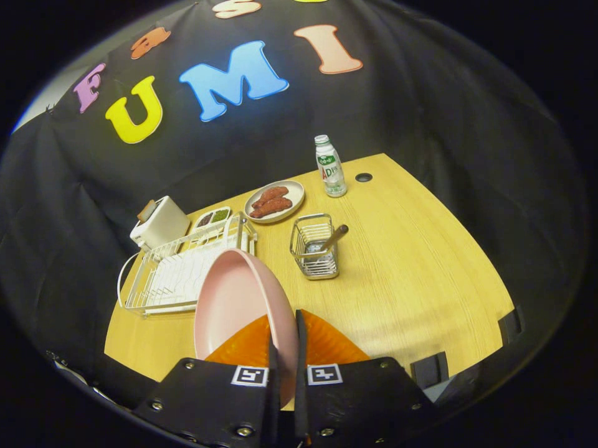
Question: depth of the surface at <226, 177>
(Unit: metres) Digits only.
Answer: 0.754

Question: Give me the range from the camera to the small white bottle near <331, 167>. (Unit: metres) Digits only.
Answer: 0.495

Question: Distance of the wooden table near <422, 279> from camera < 0.2 metres?
Answer: no

